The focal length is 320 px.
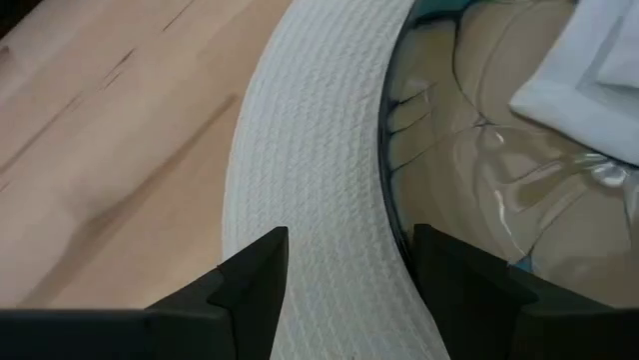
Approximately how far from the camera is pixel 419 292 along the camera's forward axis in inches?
4.39

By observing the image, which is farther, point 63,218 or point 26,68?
point 26,68

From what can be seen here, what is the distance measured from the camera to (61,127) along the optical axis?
0.626 ft

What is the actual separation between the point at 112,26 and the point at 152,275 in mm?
160

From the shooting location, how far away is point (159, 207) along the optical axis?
0.524 feet

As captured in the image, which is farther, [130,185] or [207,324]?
[130,185]

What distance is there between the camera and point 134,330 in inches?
1.33

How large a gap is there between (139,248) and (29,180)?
0.304ft

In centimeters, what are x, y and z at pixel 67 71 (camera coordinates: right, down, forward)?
(-16.1, -7.0, 20.2)

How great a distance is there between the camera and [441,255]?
84mm

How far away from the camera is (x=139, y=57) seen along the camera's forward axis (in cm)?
19.0

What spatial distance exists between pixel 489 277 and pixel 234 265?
0.183 ft

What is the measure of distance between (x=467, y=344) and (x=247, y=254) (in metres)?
0.056

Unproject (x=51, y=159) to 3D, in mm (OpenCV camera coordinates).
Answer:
(-158, -14, 186)

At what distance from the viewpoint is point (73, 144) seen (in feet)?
0.606

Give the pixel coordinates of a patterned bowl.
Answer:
[469,170]

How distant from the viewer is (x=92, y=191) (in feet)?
0.566

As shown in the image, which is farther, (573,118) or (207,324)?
(573,118)
